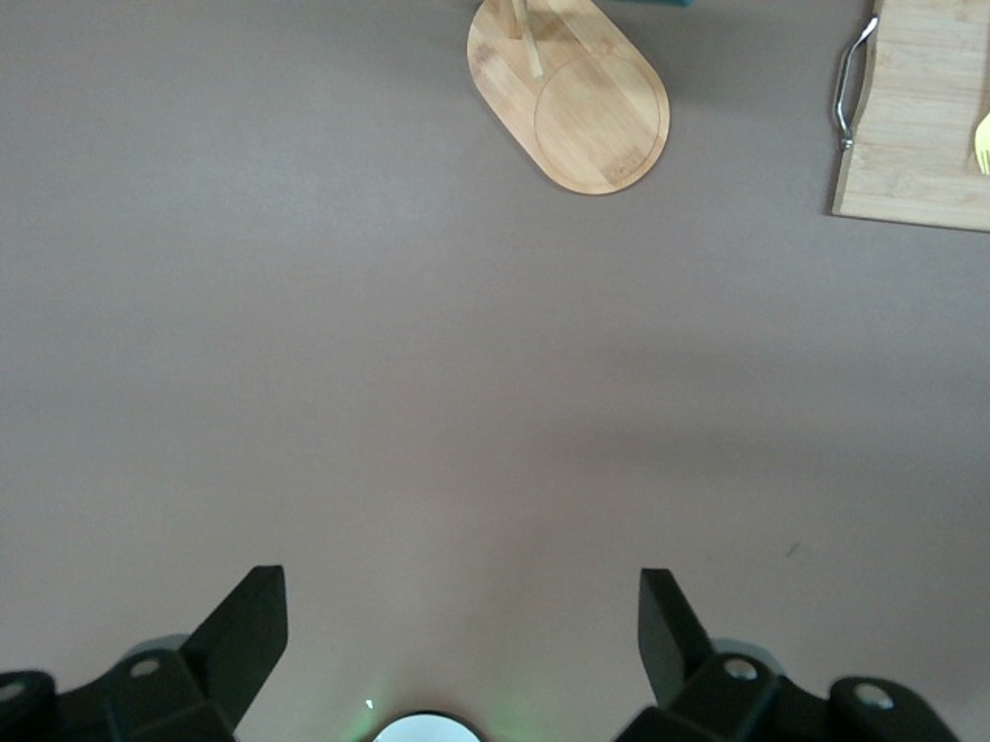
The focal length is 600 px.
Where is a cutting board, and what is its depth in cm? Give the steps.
Pixel: (590, 116)
Edges: (511, 133), (623, 35)
Size in the image = sqrt((623 - 511)**2 + (133 - 35)**2) = 149 px
Physical size ~ 13.6 cm
Depth = focal length * physical size / size in the image = 600 * 13.6 / 149 = 54.8 cm
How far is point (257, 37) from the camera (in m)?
0.572
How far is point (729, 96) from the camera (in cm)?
57.3
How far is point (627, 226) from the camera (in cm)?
59.8
